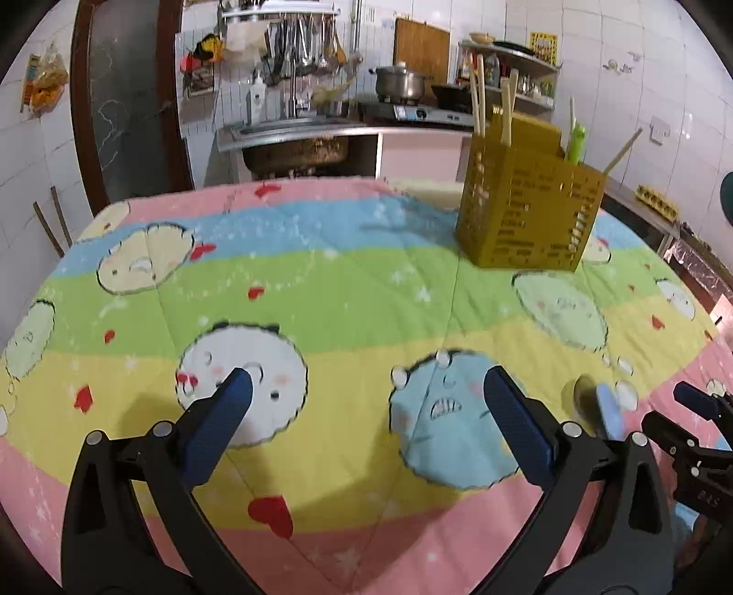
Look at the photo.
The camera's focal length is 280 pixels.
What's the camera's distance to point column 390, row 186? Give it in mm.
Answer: 397mm.
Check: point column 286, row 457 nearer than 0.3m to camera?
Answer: Yes.
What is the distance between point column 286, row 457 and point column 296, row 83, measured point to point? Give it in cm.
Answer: 154.8cm.
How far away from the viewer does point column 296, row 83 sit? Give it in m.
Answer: 1.124m.
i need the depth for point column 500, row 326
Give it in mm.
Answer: 209mm.
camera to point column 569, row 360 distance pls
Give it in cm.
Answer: 18.2cm.
